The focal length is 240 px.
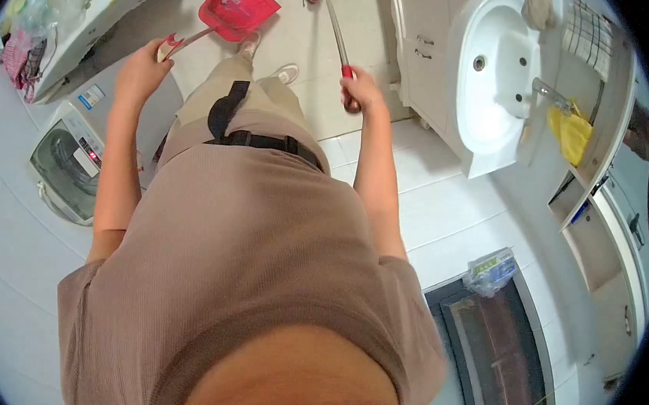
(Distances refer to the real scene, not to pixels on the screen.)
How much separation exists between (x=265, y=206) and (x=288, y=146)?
125 millimetres

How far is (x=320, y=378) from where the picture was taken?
0.12m

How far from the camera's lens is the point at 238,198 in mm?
180

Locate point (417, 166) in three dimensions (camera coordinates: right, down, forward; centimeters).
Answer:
(51.1, -19.8, 121.0)

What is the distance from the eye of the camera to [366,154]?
0.42 metres

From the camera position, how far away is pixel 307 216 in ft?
0.67

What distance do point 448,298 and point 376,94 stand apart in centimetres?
85.7

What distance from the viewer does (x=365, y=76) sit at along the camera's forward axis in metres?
0.42

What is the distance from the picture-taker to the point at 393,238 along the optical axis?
1.218 feet

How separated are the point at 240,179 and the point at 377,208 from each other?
0.25 metres

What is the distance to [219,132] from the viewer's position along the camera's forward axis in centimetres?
27.4

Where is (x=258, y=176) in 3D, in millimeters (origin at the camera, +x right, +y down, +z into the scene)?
(-58, -23, 202)

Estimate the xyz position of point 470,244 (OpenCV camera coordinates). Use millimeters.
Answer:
(753, 212, 1023)

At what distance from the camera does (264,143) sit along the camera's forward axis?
0.28 m

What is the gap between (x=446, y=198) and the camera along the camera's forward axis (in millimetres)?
1043
